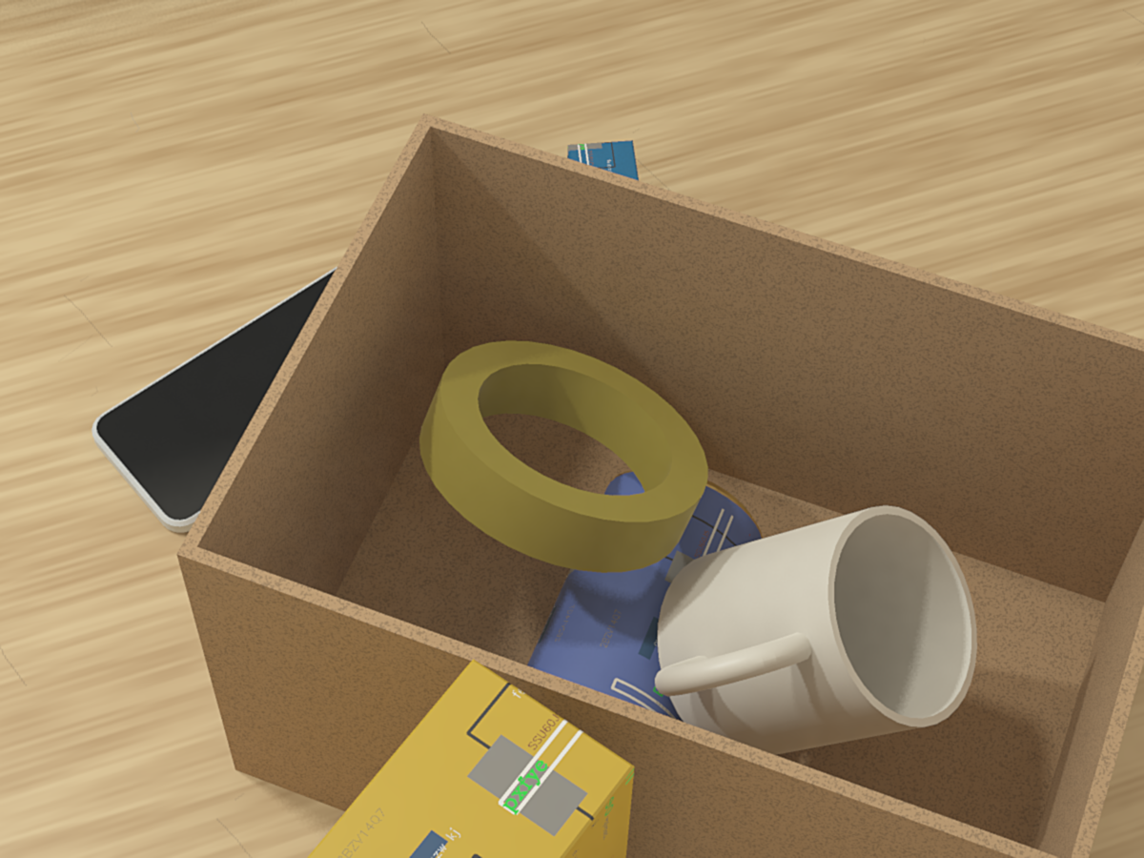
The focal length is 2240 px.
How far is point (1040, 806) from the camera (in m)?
0.860
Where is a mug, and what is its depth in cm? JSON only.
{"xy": [799, 641], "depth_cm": 75.9}
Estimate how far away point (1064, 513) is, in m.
0.868
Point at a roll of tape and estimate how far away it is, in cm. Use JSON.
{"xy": [541, 500], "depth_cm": 77.7}
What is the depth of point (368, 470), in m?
0.892
